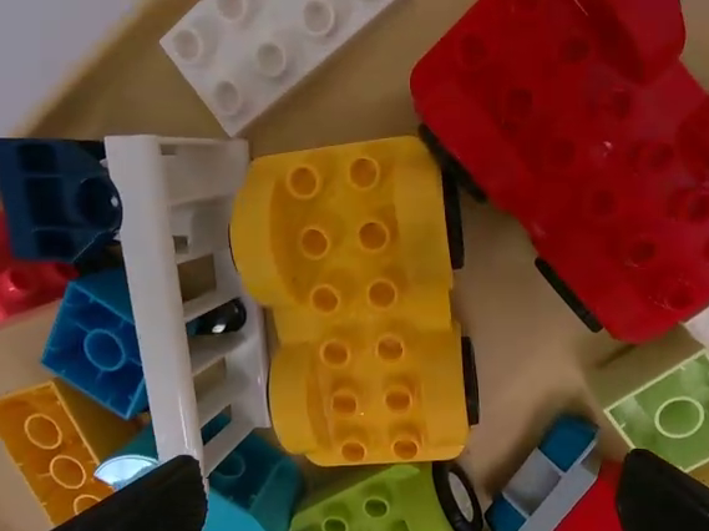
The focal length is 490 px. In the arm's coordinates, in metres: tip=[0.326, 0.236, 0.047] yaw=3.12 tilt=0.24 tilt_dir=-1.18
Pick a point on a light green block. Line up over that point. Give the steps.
Light green block: pixel (682, 418)
Where the gripper would land: (427, 389)
Error right in the picture ~ 0.072 m
Error up in the picture ~ -0.007 m
Picture right, in the arm's axes = (cos(yaw), sin(yaw)) = (cos(3.12), sin(3.12)) = (-1.000, 0.022)
Picture up, in the arm's axes = (-sin(yaw), cos(yaw)) = (-0.022, -1.000)
Move = error right * picture right + error up * picture up = 0.072 * (-1.000, 0.022) + (-0.007) * (-0.022, -1.000) = (-0.072, 0.009) m
Target = tip + move = (0.326, 0.236) + (-0.072, 0.009) = (0.254, 0.245) m
Length of the move = sqrt((-0.072)**2 + 0.009**2) = 0.073 m
Lined up already (within 0.02 m)? 0.073 >= 0.02, so no
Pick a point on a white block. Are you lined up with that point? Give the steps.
White block: pixel (274, 50)
Where the gripper would land: (427, 389)
Error right in the picture ~ -0.045 m
Error up in the picture ~ 0.094 m
Picture right, in the arm's axes = (cos(yaw), sin(yaw)) = (cos(3.12), sin(3.12)) = (-1.000, 0.022)
Picture up, in the arm's axes = (-sin(yaw), cos(yaw)) = (-0.022, -1.000)
Move = error right * picture right + error up * picture up = -0.045 * (-1.000, 0.022) + 0.094 * (-0.022, -1.000) = (0.043, -0.095) m
Target = tip + move = (0.326, 0.236) + (0.043, -0.095) = (0.369, 0.141) m
Length of the move = sqrt(0.043**2 + (-0.095)**2) = 0.104 m
Lined up (within 0.02 m)? 0.104 >= 0.02, so no
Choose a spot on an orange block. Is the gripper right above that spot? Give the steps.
Orange block: pixel (62, 449)
Where the gripper would land: (427, 389)
Error right in the picture ~ -0.126 m
Error up in the picture ~ -0.031 m
Picture right, in the arm's axes = (cos(yaw), sin(yaw)) = (cos(3.12), sin(3.12)) = (-1.000, 0.022)
Picture up, in the arm's axes = (-sin(yaw), cos(yaw)) = (-0.022, -1.000)
Move = error right * picture right + error up * picture up = -0.126 * (-1.000, 0.022) + (-0.031) * (-0.022, -1.000) = (0.127, 0.028) m
Target = tip + move = (0.326, 0.236) + (0.127, 0.028) = (0.453, 0.264) m
Length of the move = sqrt(0.127**2 + 0.028**2) = 0.130 m
Lined up (within 0.02 m)? 0.130 >= 0.02, so no
